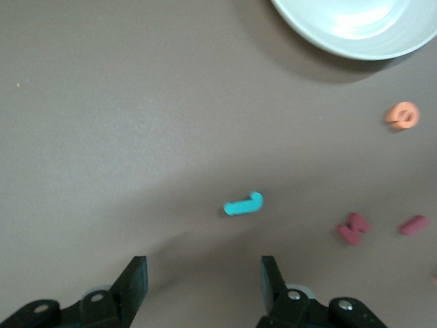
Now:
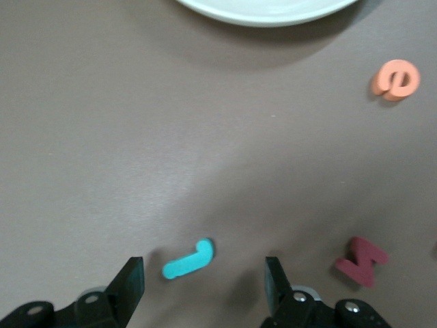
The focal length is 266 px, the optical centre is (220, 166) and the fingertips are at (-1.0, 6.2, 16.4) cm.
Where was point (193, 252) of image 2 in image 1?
[248, 199]
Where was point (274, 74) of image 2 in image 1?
[326, 88]
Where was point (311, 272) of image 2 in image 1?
[319, 230]
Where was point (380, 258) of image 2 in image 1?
[366, 229]
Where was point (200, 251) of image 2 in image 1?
[253, 199]
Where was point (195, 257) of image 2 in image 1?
[249, 202]
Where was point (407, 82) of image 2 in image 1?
[410, 119]
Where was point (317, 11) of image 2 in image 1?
[365, 56]
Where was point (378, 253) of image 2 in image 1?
[365, 225]
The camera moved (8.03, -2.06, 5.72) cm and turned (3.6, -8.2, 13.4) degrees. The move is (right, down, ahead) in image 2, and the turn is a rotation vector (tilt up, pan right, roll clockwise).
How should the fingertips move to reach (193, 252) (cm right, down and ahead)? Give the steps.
Same point in image 1: (248, 199)
Lens distortion: small
Without the rotation = (248, 199) rotated by (-3.6, 8.2, -13.4) degrees = (297, 205)
Shift in x = 297 - 193 = 104 px
Pixels from centre = 297 - 220 = 77 px
Depth = (focal length * move right - pixels from centre * move ahead) / shift = (266 * 8.03 - 77 * 5.72) / 104 = (2135.98 - 440.44) / 104 = 1695.54 / 104 = 16.3 cm
Right of the camera = (x - centre x) * depth / focal length = (193 - 220) * 16.3 / 266 = -1.7 cm
Down from the camera = (y - centre y) * depth / focal length = (252 - 166) * 16.3 / 266 = 5.3 cm
Offset = (right, down, depth) - fingertips = (-1.7, 5.3, 16.3) - (-1.0, 6.2, 16.4) = (-0.7, -0.9, -0.1) cm
Between the fingers? yes
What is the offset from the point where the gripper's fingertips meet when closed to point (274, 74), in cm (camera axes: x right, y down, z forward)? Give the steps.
Same point in image 1: (326, 88)
Lens distortion: small
Without the rotation = (326, 88) rotated by (-3.6, 8.2, -13.4) degrees = (349, 73)
Shift in x = 349 - 274 = 75 px
Pixels from centre = 349 - 220 = 129 px
Depth = (focal length * move right - pixels from centre * move ahead) / shift = (266 * 8.03 - 129 * 5.72) / 75 = (2135.98 - 737.88) / 75 = 1398.1 / 75 = 18.6 cm
Right of the camera = (x - centre x) * depth / focal length = (274 - 220) * 18.6 / 266 = 3.8 cm
Down from the camera = (y - centre y) * depth / focal length = (74 - 166) * 18.6 / 266 = -6.4 cm
Offset = (right, down, depth) - fingertips = (3.8, -6.4, 18.6) - (-1.0, 6.2, 16.4) = (4.8, -12.6, 2.2) cm
Between the fingers? no
